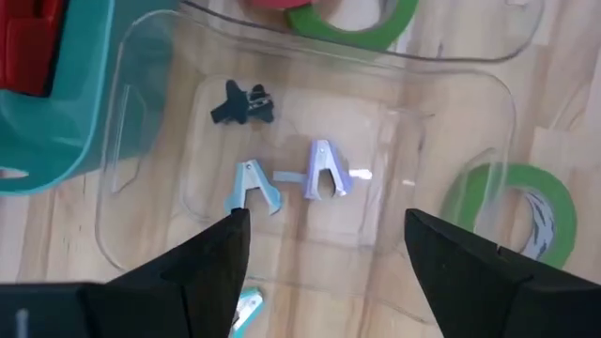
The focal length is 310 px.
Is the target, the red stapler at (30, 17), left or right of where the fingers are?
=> Left
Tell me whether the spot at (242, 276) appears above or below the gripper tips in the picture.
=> Below
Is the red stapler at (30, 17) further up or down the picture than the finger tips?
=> Up
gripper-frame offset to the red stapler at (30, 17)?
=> 23.7 centimetres left, then 9.1 centimetres up, then 18.2 centimetres forward
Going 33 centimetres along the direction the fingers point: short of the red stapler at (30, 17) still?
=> No
